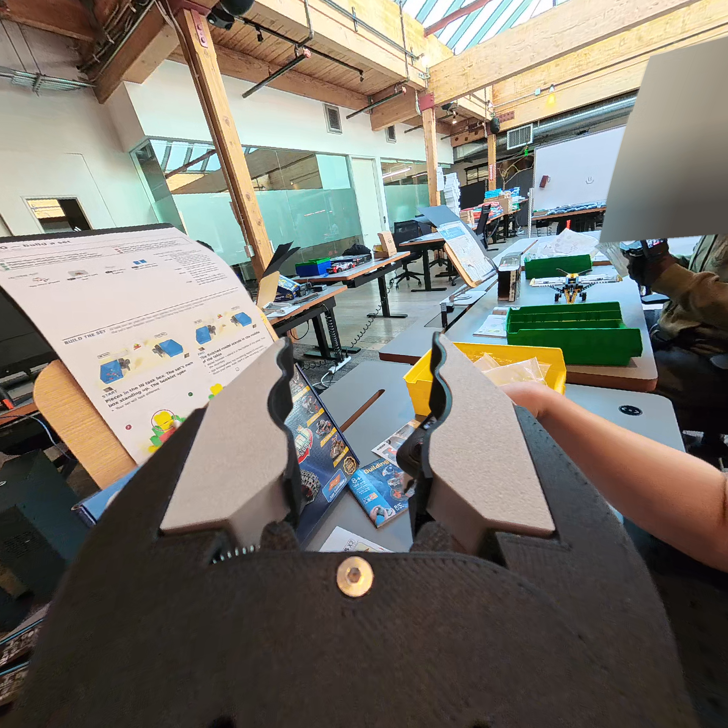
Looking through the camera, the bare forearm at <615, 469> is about thirty-two centimetres away.
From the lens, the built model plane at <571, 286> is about one hundred fourteen centimetres away.
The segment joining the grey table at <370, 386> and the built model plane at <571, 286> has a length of eighty-eight centimetres.
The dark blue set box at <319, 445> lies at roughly fifty-one centimetres from the camera.
